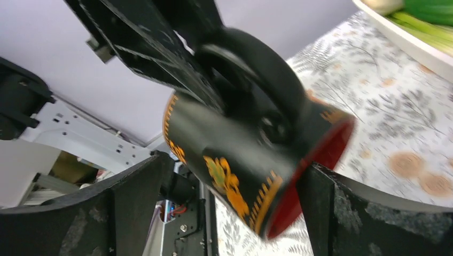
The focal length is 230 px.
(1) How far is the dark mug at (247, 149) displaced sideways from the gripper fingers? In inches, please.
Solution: 0.5 in to the right
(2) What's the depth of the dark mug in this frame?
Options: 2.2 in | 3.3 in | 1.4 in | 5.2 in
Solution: 5.2 in
